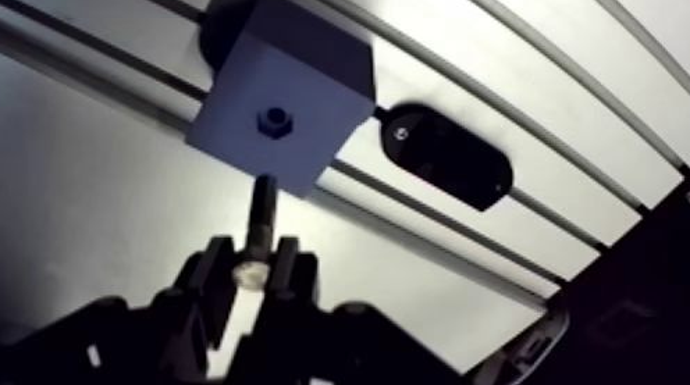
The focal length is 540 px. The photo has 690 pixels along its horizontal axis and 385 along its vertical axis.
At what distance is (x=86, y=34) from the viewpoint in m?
0.316

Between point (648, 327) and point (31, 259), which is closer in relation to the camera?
point (31, 259)

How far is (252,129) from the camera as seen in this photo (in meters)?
0.273

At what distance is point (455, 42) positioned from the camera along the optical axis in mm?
312

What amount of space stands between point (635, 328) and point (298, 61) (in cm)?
230.3

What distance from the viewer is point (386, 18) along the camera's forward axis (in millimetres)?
303

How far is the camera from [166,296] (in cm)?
13.3

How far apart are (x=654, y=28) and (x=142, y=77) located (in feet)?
1.111

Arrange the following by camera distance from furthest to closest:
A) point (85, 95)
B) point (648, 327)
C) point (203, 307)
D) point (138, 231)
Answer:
point (648, 327) → point (138, 231) → point (85, 95) → point (203, 307)

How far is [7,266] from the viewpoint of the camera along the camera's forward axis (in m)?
0.433

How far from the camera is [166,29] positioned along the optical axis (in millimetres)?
309

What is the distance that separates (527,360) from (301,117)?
354 mm

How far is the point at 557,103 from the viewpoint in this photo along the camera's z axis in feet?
1.097

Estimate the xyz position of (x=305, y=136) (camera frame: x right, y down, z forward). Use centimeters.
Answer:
(-2.0, -2.9, 27.4)

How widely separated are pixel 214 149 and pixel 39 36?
0.164 metres

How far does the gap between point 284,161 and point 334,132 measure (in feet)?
0.107

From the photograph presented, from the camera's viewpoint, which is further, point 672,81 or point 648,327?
point 648,327

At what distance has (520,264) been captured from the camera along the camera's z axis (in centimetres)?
43.1

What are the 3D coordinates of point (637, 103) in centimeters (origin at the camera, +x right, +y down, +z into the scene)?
(20.4, -6.3, 32.9)

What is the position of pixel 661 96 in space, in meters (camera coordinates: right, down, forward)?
(0.223, -0.069, 0.324)

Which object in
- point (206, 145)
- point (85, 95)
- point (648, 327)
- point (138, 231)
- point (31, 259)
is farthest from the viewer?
point (648, 327)

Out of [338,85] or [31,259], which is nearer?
[338,85]

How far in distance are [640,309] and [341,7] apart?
7.038 feet
